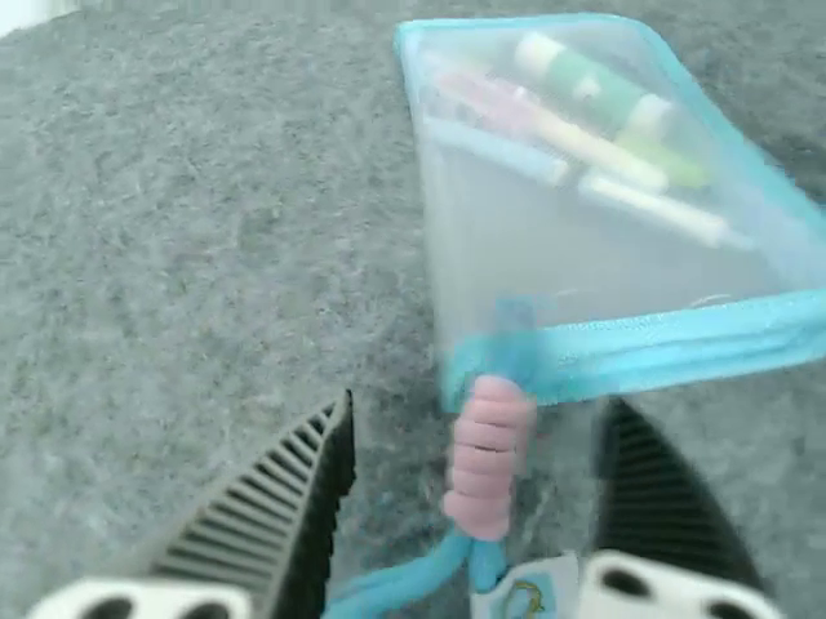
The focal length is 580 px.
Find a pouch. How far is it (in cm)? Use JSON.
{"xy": [568, 265], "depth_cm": 20.5}
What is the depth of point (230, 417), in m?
0.197
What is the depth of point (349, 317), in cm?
20.9
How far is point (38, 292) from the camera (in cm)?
22.6
